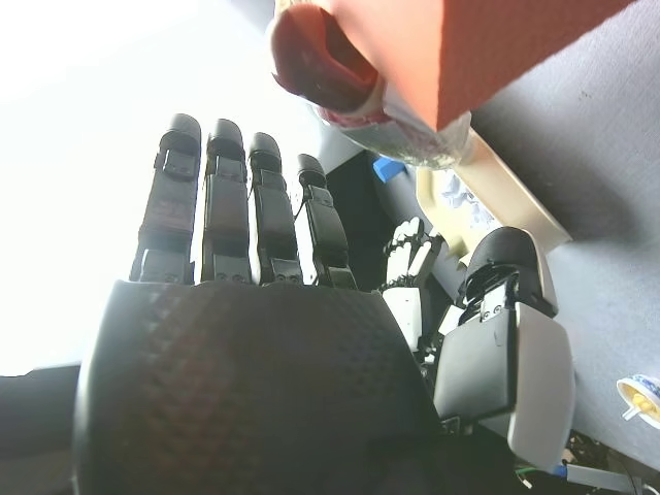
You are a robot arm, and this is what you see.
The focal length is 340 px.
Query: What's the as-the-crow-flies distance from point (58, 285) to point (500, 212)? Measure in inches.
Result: Approx. 28.4 inches.
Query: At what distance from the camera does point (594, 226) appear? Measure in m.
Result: Approx. 0.220 metres.
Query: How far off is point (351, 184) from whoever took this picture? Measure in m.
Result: Approx. 0.705 metres.
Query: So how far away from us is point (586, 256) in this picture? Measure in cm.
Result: Approx. 24.7 centimetres.
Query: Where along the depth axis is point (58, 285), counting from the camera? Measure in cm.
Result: Approx. 60.0 centimetres.
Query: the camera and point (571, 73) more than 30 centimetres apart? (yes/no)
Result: No.
